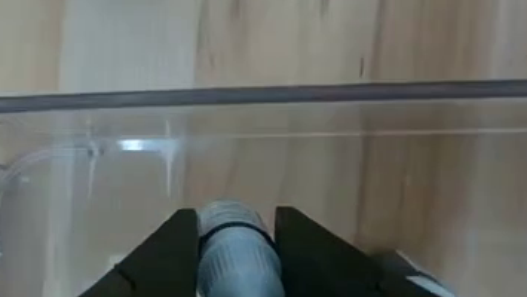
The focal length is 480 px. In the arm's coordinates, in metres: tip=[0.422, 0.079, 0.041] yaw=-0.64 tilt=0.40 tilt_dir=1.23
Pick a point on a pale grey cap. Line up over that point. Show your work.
Pale grey cap: pixel (238, 285)
Where the gripper would land: (241, 232)
Error right in the picture ≈ 0.000 m
Error up in the picture ≈ -0.006 m
Picture right, in the arm's axes = (cos(yaw), sin(yaw)) = (cos(-0.64), sin(-0.64)) = (0.802, -0.597)
Picture up, in the arm's axes = (-sin(yaw), cos(yaw)) = (0.597, 0.802)
Move = error right · picture right + error up · picture up = 0.000 · (0.802, -0.597) + (-0.006) · (0.597, 0.802) = (-0.004, -0.005) m
New position = tip + move = (0.422, 0.079) + (-0.004, -0.005) = (0.418, 0.074) m
Length of the move = √((-0.004)² + (-0.005)²) = 0.006 m
Lined up to begin with (within 0.02 m)? 0.006 < 0.02, so yes
